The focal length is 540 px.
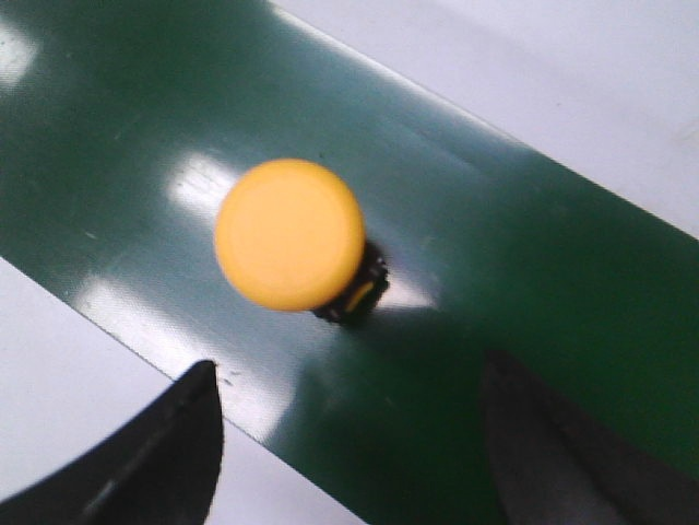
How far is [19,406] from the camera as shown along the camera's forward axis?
28.1 cm

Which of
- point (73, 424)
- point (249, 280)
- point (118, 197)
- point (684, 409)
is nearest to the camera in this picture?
point (249, 280)

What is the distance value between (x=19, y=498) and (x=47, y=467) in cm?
24.9

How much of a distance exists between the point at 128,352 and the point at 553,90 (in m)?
0.26

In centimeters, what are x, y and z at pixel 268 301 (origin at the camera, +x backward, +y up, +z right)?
(-12.8, -1.2, -1.9)

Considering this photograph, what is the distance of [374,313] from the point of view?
0.657 ft

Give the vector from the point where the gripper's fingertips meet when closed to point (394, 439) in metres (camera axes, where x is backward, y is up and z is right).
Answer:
(-0.077, -0.036, 0.015)

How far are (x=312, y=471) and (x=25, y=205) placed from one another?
0.514ft

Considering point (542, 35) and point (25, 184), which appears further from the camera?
point (542, 35)

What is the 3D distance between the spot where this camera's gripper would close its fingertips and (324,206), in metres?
0.04

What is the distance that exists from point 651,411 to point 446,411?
0.07 meters

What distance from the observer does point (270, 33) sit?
0.723ft

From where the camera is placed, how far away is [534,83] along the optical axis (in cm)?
28.1

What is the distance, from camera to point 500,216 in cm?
20.0

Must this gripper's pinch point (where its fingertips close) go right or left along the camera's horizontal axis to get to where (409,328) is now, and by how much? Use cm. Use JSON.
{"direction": "right", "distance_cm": 2.0}

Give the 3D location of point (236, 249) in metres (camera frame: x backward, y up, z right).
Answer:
(-0.129, 0.000, -0.026)

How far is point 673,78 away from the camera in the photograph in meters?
0.28

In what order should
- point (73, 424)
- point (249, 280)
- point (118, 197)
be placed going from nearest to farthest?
point (249, 280) < point (118, 197) < point (73, 424)

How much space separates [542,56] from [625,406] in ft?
0.60

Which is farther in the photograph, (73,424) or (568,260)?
(73,424)

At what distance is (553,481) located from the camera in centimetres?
8.0

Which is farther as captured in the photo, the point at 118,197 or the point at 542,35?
the point at 542,35

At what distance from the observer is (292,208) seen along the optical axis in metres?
0.13

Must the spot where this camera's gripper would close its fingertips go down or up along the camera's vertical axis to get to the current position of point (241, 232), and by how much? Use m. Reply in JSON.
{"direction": "up", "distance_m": 0.036}

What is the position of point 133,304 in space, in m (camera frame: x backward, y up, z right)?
(-0.210, -0.021, -0.082)

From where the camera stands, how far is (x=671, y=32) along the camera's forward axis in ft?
0.91

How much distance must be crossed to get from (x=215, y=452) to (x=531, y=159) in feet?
0.50
